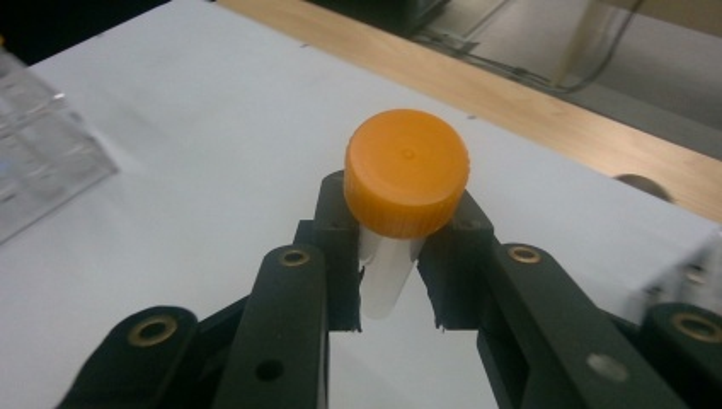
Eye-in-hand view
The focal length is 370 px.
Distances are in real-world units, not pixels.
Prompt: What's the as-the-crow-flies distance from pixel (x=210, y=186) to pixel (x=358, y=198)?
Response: Looks like 24.6 cm.

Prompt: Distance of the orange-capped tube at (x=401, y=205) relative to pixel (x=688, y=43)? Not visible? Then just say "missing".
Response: approx 226.4 cm

